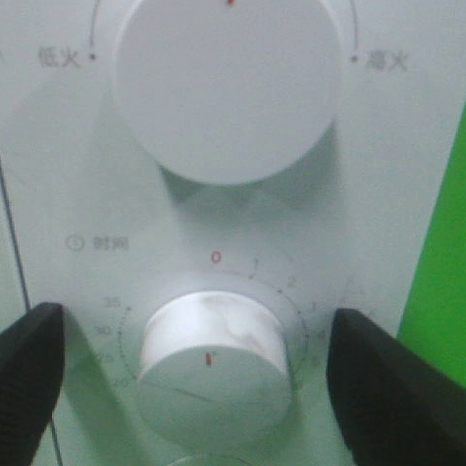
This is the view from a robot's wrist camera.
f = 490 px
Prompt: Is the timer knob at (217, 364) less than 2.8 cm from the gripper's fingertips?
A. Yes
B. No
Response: A

